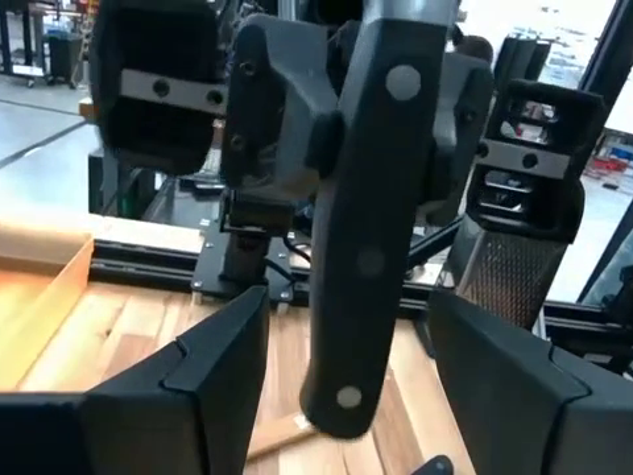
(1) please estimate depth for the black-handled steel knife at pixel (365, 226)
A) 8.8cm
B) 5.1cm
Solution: A) 8.8cm
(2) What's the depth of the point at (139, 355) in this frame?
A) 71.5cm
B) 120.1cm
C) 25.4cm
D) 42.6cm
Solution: D) 42.6cm
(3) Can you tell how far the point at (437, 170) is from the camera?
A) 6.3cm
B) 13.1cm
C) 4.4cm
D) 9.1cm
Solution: D) 9.1cm
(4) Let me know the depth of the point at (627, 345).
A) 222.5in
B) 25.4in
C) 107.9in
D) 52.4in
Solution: B) 25.4in
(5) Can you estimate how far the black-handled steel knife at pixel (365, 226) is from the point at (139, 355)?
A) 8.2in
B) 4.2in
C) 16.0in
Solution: C) 16.0in
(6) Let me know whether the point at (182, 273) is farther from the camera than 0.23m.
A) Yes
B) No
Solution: A) Yes
